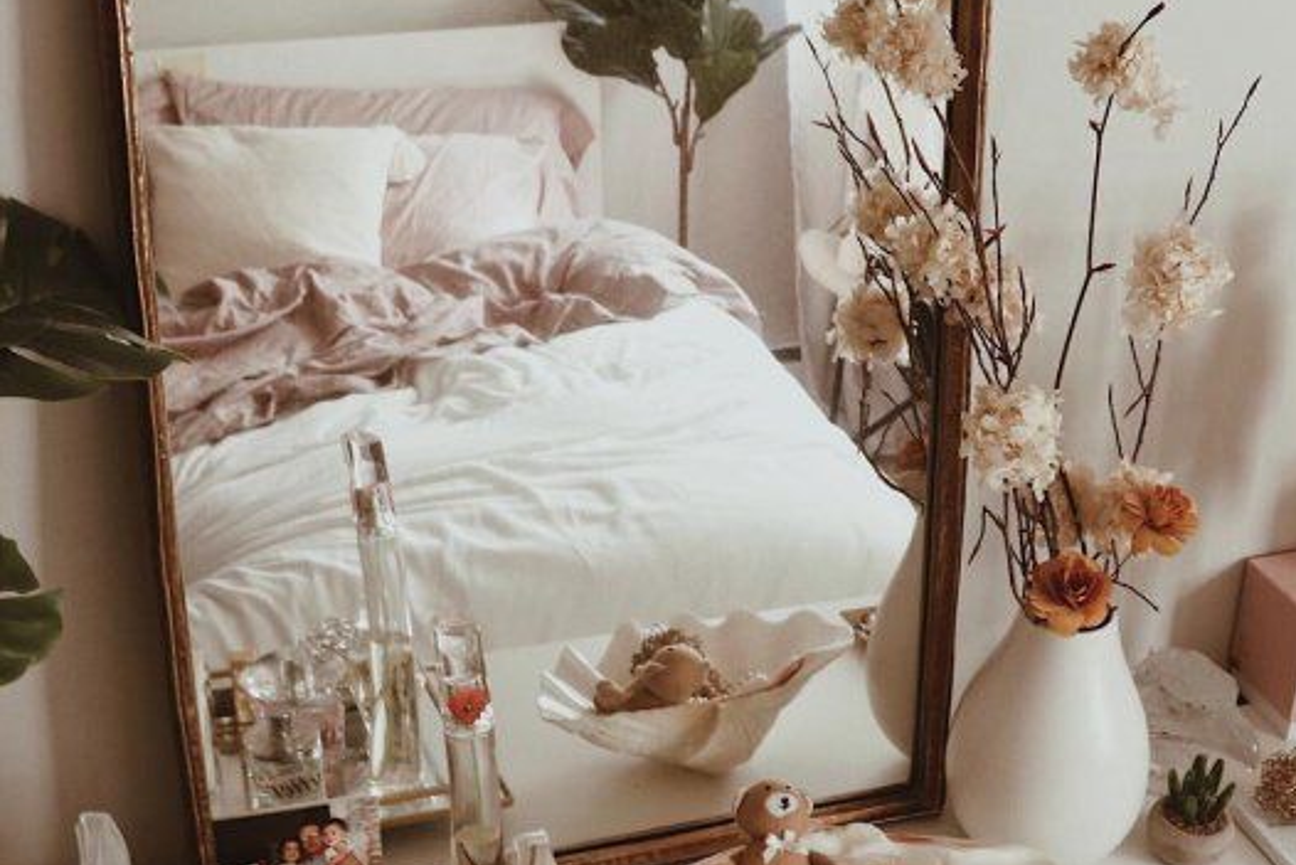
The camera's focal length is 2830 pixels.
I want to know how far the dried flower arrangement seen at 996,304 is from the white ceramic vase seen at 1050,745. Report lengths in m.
0.3 m
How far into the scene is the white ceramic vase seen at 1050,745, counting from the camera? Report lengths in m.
1.8 m
